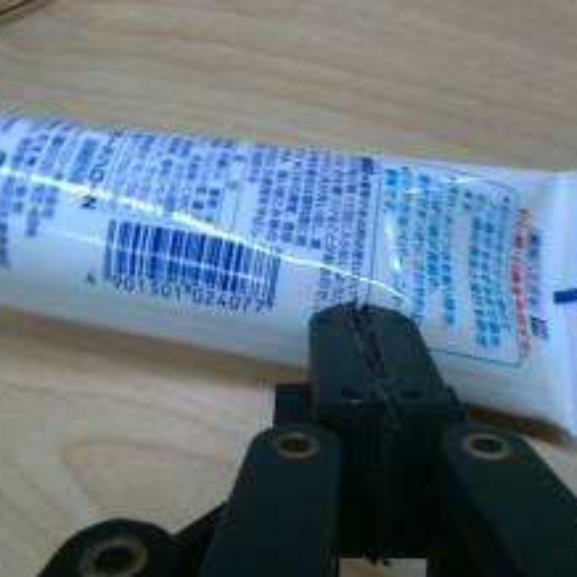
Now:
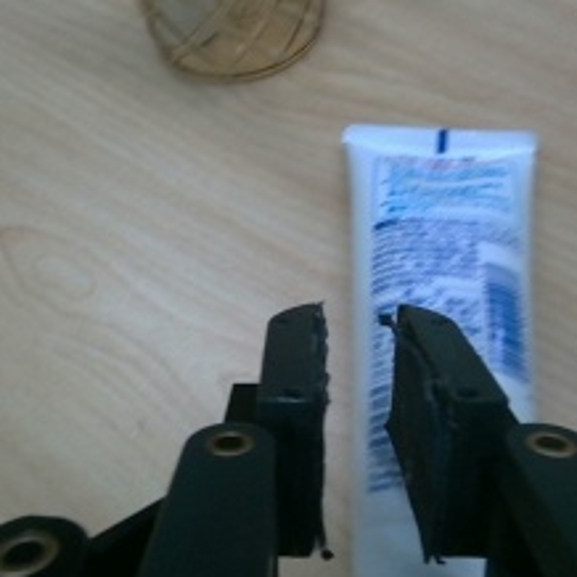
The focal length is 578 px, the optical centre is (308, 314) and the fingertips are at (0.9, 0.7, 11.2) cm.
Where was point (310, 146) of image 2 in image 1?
[76, 92]
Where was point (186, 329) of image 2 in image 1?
out of view
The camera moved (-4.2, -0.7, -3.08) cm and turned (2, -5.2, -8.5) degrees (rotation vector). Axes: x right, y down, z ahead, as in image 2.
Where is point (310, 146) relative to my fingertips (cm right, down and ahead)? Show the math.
Same point in image 1: (76, 92)
Lens distortion: small
With the camera's turn undone = (76, 92) rotated by (-2, 5.2, 8.5) degrees = (169, 94)
Disparity in x = 169 − 310 = -141 px
Pixels from centre = 169 − 308 = -139 px
Depth = (focal length × move right − pixels from centre × move ahead) ÷ disparity = (578 × (-4.2) − (-139) × (-3.08)) ÷ (-141) = (-2427.6 − 428.12) ÷ (-141) = -2855.72 ÷ (-141) = 20.3 cm
Right of the camera = (x − centre x) × depth ÷ focal length = (310 − 308) × 20.3 ÷ 578 = 0.1 cm
Down from the camera = (y − centre y) × depth ÷ focal length = (146 − 314) × 20.3 ÷ 578 = -5.9 cm
Offset = (right, down, depth) − fingertips = (0.1, -5.9, 20.3) − (0.9, 0.7, 11.2) = (-0.8, -6.6, 9.1) cm
If I closed now, would that point be between the fingertips? no
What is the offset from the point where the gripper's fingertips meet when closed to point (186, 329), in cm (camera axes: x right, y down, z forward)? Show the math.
Same point in image 1: out of view, so can't triangulate
Depth ≈ 17.2 cm
Right of the camera = (x − centre x) × depth ÷ focal length = (186 − 308) × 17.2 ÷ 578 = -3.6 cm
Down from the camera = (y − centre y) × depth ÷ focal length = (329 − 314) × 17.2 ÷ 578 = 0.4 cm
Offset = (right, down, depth) − fingertips = (-3.6, 0.4, 17.2) − (0.9, 0.7, 11.2) = (-4.5, -0.3, 6.0) cm
If I closed now, would that point be between the fingertips? no
